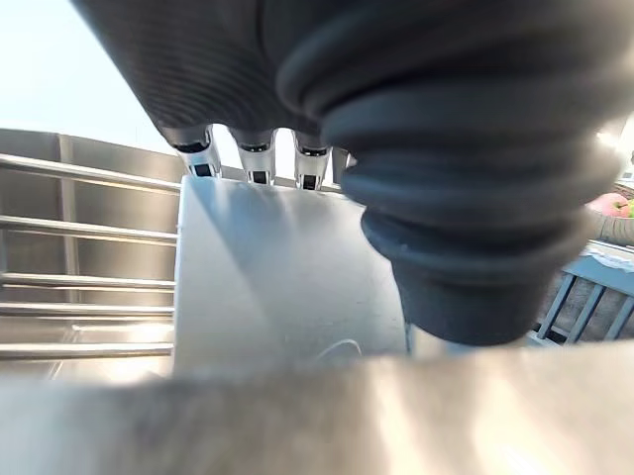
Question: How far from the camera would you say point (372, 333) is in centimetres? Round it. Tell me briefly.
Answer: 10 centimetres from the camera.

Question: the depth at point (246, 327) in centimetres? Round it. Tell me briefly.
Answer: Maybe 9 centimetres.

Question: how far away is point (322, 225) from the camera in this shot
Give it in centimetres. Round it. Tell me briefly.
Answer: It's about 11 centimetres away.

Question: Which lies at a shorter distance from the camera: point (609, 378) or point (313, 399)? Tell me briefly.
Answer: Point (313, 399) is nearer.

